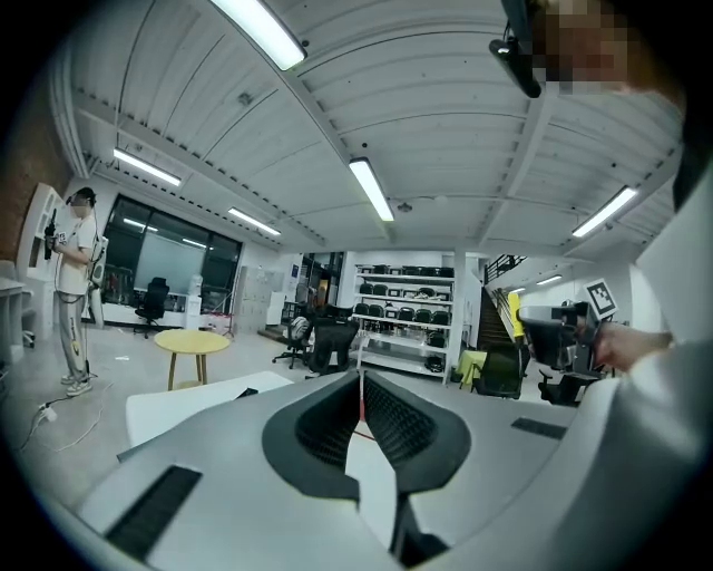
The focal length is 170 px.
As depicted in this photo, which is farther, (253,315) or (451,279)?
(253,315)

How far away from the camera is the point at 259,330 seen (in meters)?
4.526

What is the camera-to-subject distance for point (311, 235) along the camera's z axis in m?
4.208

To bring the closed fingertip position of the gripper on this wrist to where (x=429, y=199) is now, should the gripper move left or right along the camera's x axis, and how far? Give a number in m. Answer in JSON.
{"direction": "right", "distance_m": 0.942}

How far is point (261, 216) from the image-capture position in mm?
3519

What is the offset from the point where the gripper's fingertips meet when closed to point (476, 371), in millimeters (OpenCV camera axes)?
(1471, 1001, 1660)

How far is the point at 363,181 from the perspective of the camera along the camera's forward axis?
5.675 feet

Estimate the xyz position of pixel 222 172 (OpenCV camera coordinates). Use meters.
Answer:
(-2.222, -1.890, 1.943)

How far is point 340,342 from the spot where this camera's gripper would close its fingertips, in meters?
1.905

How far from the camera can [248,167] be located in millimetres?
1933

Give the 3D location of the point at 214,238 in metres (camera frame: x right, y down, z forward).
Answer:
(-3.918, -1.378, 3.616)

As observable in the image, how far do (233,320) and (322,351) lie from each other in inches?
145.67

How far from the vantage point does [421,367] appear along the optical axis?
9.795 ft

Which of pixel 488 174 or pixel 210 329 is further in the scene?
pixel 210 329

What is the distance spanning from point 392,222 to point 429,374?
118.46 inches

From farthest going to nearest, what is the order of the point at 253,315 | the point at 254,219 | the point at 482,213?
1. the point at 253,315
2. the point at 254,219
3. the point at 482,213

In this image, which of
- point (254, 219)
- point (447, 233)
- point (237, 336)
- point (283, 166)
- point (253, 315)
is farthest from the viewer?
point (253, 315)

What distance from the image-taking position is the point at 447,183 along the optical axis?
1947 mm

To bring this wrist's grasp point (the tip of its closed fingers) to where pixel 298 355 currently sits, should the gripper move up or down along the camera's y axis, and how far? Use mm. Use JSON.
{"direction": "down", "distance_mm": 1202}

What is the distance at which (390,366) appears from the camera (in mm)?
3098

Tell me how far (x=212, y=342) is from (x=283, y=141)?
89.53 inches

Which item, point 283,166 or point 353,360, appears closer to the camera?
point 283,166

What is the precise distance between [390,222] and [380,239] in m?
0.859

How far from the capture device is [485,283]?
611.9 cm

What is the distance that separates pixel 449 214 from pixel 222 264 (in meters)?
5.570

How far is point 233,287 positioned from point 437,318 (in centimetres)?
521.7

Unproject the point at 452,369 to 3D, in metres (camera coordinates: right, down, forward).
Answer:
(1.785, 1.551, 2.826)
